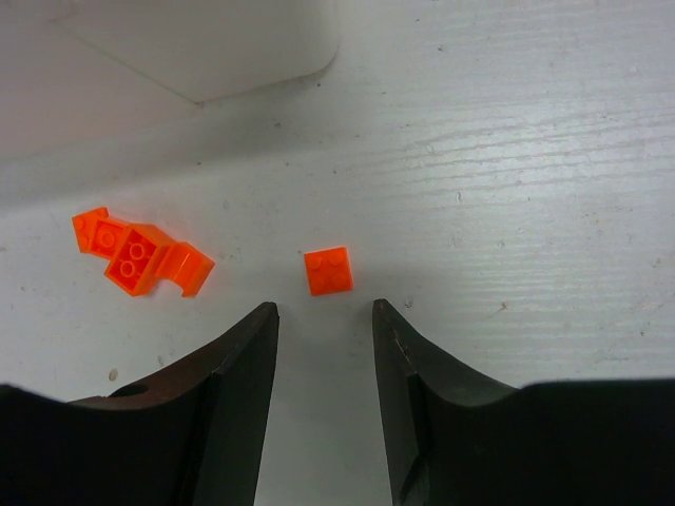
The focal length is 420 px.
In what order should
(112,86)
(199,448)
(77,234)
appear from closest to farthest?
(199,448)
(112,86)
(77,234)

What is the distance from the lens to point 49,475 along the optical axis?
0.122 ft

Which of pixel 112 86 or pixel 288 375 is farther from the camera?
pixel 288 375

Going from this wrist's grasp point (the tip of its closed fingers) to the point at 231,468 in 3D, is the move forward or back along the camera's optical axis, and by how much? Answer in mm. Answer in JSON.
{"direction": "back", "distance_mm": 66}

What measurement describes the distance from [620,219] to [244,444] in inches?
5.24

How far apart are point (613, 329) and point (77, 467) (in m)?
0.151

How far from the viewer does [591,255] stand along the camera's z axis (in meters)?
0.138

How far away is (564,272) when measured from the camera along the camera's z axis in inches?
5.49

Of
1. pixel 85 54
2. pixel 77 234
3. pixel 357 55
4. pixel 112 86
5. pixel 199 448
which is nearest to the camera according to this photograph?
pixel 199 448

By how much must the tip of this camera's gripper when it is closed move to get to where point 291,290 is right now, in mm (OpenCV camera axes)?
(-13, -6, 11)

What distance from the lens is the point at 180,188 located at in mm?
168

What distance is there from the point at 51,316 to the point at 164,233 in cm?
6.9

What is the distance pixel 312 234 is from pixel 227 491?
95mm

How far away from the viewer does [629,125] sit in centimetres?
13.4

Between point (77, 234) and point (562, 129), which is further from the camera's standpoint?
point (77, 234)

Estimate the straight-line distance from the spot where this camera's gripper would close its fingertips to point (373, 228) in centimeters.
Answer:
3.4

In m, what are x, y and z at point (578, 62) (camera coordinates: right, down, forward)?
(0.079, -0.064, 0.136)

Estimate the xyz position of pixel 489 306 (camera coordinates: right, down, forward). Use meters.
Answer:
(0.052, 0.018, 0.145)

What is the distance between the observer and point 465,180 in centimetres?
14.5

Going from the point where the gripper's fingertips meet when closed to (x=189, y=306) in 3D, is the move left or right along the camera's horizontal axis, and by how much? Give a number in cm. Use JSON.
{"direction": "left", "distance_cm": 5.6}

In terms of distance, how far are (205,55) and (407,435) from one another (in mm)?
114

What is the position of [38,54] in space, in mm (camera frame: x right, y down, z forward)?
(-75, -50, 102)

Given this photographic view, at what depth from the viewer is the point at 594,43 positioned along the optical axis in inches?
5.32

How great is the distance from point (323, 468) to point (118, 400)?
0.115m

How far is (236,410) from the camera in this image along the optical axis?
0.285ft

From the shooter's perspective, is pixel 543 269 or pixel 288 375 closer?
pixel 543 269

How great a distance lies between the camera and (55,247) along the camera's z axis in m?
0.181
